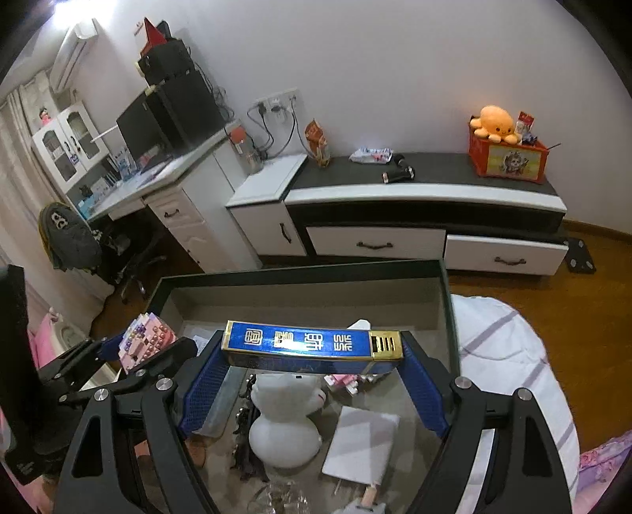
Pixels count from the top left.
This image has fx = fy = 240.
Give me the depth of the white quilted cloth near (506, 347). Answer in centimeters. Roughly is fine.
14cm
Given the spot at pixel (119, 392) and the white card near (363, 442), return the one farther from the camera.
the white card near (363, 442)
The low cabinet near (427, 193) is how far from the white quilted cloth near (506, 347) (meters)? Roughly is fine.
0.74m
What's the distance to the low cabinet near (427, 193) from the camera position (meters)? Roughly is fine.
0.75m
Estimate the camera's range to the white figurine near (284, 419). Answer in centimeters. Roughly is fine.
13cm
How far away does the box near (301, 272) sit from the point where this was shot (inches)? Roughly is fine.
8in
